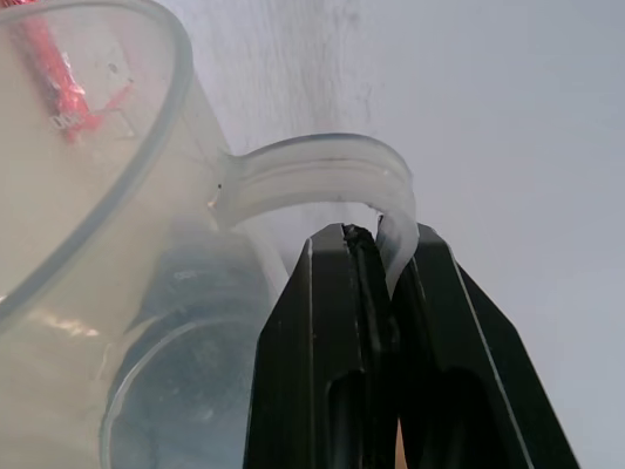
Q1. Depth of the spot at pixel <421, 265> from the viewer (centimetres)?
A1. 6.8 centimetres

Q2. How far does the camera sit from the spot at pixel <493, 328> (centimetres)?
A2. 6.3 centimetres

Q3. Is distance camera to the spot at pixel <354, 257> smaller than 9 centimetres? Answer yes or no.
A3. yes

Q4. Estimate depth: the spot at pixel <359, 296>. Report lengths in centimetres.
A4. 6.6 centimetres

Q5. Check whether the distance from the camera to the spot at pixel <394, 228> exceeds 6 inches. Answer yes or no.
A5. no

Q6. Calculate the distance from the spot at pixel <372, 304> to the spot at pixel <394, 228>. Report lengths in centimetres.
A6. 1.3 centimetres

